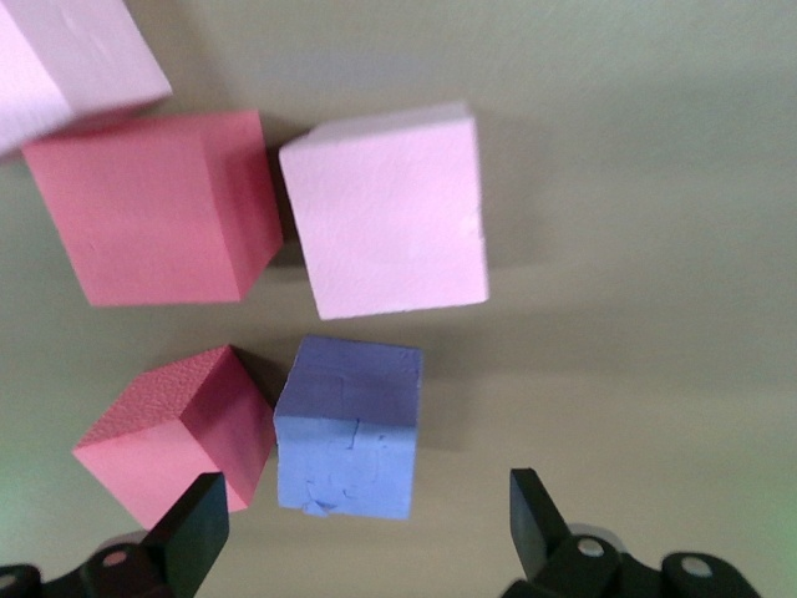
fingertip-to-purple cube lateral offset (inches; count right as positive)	-0.4
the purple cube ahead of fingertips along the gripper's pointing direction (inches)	1.4
